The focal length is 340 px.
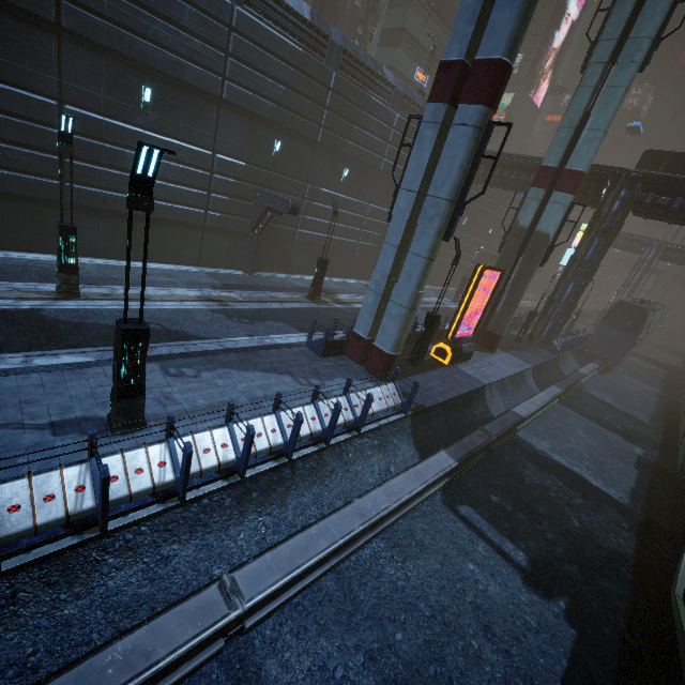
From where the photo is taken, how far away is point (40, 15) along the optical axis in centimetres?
1170

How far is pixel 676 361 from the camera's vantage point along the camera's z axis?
4638cm

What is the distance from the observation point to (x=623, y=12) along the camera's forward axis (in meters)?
15.3

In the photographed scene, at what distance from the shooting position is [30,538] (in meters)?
4.90

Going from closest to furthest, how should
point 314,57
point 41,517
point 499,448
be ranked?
point 41,517, point 499,448, point 314,57

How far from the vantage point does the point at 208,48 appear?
1509 centimetres

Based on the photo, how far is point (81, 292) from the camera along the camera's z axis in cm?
1250

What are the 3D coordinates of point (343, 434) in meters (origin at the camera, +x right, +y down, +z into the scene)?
(0.01, 2.49, 9.32)

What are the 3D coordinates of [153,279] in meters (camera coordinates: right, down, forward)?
(-8.66, -2.87, 15.70)

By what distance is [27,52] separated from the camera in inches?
473

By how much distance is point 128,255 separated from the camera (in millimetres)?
5918

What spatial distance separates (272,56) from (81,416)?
18539 millimetres

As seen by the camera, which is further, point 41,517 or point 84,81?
point 84,81

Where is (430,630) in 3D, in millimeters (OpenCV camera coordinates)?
(1685, 5504, 6535)

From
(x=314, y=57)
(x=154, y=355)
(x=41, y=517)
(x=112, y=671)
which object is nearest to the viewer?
(x=112, y=671)

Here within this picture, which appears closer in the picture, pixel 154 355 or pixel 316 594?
pixel 316 594

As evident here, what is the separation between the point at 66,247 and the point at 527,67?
6235 centimetres

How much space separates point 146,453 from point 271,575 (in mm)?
3083

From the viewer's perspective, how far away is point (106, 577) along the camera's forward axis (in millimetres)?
5391

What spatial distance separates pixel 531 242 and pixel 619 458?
11305mm

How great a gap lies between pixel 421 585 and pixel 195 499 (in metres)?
5.04

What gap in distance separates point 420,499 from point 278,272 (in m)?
18.1

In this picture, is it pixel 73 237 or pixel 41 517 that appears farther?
pixel 73 237
